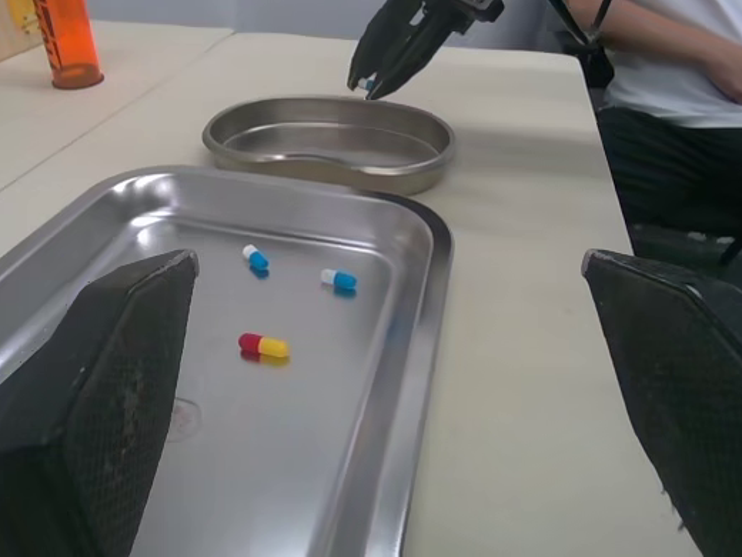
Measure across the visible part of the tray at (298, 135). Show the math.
True span ~ 17.3 cm
Edges: (208, 123), (452, 156)
Span in pixels = sqrt((452 - 208)**2 + (156 - 123)**2) = 246 px
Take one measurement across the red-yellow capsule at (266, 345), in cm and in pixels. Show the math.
True span ~ 2.3 cm
Edges: (238, 340), (289, 350)
Span in pixels = sqrt((289 - 238)**2 + (350 - 340)**2) = 52 px
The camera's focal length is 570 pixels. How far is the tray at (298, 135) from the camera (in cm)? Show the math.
Distance from the camera = focal length * true span / span in pixels = 570 * 17.3 / 246 = 40.1 cm
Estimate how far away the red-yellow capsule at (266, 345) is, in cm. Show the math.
Distance from the camera = focal length * true span / span in pixels = 570 * 2.3 / 52 = 25.2 cm
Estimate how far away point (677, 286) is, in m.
0.076
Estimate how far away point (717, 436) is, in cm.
6.8
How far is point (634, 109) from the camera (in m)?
1.052
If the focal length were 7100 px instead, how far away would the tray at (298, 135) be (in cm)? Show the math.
Distance from the camera = focal length * true span / span in pixels = 7100 * 17.3 / 246 = 499.3 cm
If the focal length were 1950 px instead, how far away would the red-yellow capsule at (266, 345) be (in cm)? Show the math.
Distance from the camera = focal length * true span / span in pixels = 1950 * 2.3 / 52 = 86.2 cm
